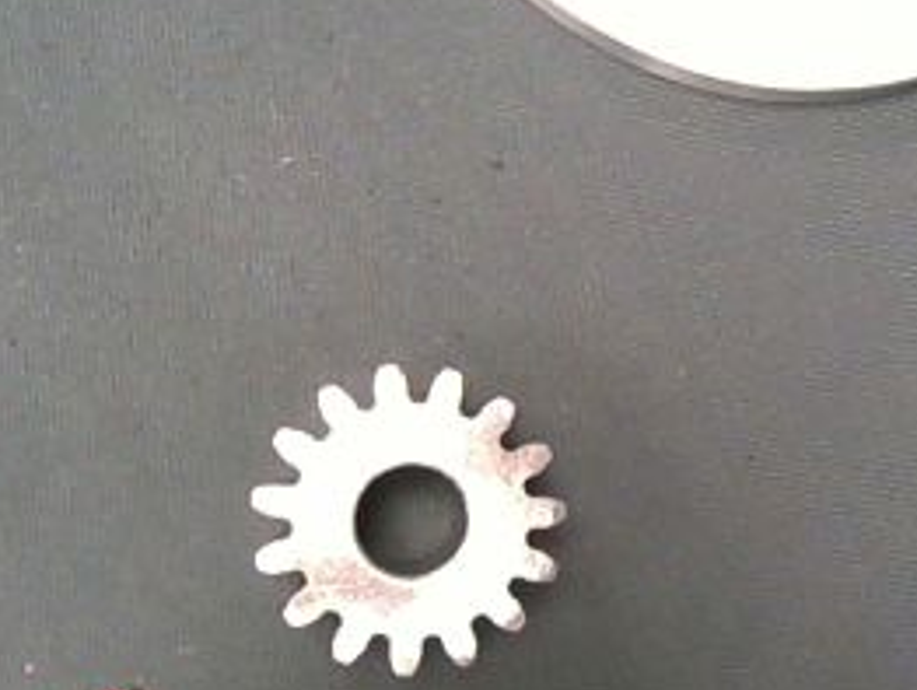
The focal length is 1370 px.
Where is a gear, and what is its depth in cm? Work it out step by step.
Position in the image: (400, 432)
Edges: (253, 494), (526, 540)
Apparent span = √((526 − 253)² + (540 − 494)²) = 277 px
True span ≈ 3.6 cm
Depth = focal length × true span ÷ apparent span = 1370 × 3.6 ÷ 277 = 17.8 cm
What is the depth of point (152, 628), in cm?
19.7
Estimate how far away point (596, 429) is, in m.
0.211
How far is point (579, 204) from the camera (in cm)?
21.1
